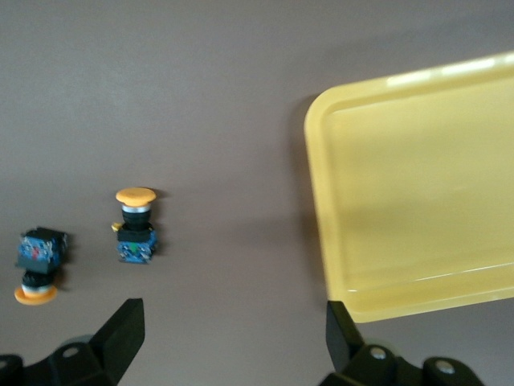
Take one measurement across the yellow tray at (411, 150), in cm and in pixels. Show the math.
Physical size: about 26.3 cm
Edge pixels: (406, 73), (439, 308)
Size in the image = sqrt((439 - 406)^2 + (308 - 73)^2) = 237 px
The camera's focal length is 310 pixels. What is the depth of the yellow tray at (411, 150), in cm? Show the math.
Depth = focal length * physical size / size in the image = 310 * 26.3 / 237 = 34.4 cm
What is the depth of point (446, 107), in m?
0.328
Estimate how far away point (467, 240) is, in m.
0.365
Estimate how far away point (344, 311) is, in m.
0.133
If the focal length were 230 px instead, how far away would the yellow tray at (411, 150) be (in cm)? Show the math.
Depth = focal length * physical size / size in the image = 230 * 26.3 / 237 = 25.5 cm
